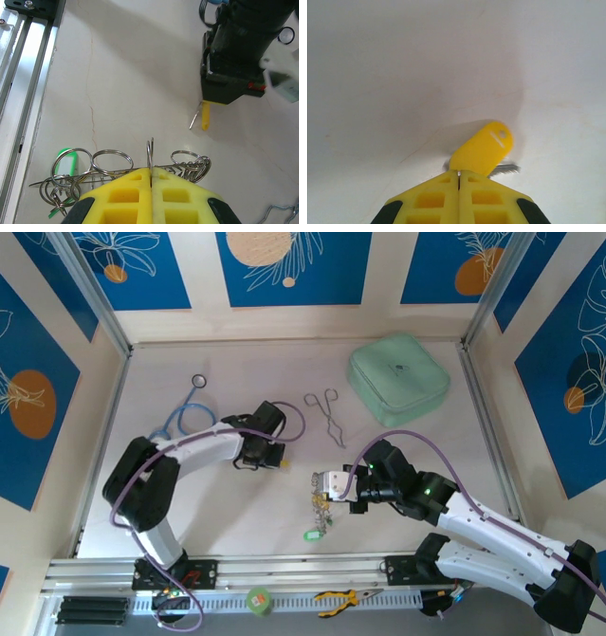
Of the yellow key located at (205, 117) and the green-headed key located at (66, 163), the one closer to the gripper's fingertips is the green-headed key.
